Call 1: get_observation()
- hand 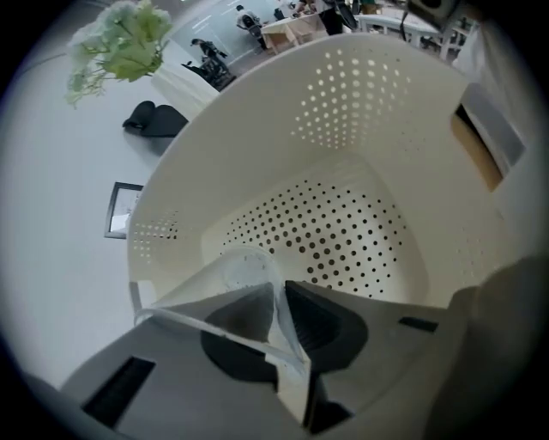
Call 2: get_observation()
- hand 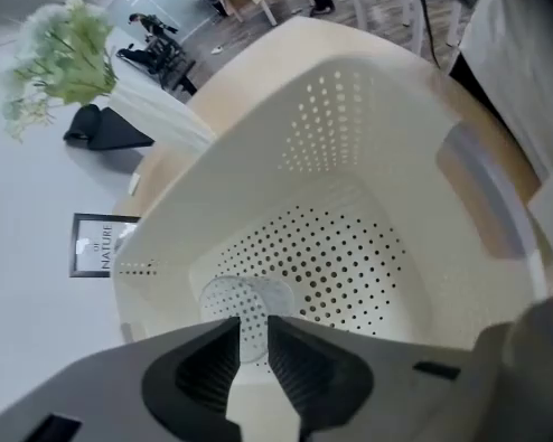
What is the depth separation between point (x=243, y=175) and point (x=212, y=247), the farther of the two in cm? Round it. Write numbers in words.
Nine centimetres.
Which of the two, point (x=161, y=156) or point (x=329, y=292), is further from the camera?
Point (x=161, y=156).
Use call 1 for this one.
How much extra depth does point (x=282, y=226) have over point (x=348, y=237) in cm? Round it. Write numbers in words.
Four centimetres.
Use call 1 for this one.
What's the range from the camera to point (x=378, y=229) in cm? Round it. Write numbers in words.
Fifteen centimetres.
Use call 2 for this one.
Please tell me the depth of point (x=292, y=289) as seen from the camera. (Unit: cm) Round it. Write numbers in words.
Twenty-two centimetres.
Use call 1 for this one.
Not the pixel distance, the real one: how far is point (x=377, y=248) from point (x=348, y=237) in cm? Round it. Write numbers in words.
Four centimetres.
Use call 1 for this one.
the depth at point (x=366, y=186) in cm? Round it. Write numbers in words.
Sixteen centimetres.
